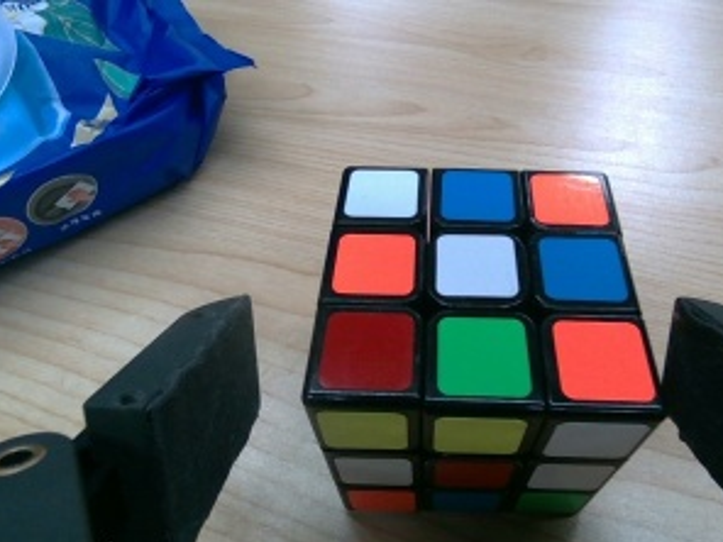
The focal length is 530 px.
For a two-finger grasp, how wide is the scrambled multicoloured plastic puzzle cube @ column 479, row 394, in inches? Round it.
2in

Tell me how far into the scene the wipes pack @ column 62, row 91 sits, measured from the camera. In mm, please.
171mm

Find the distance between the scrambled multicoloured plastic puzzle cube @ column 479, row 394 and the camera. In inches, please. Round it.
3in

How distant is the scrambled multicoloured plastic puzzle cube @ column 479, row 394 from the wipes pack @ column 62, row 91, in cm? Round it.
18cm

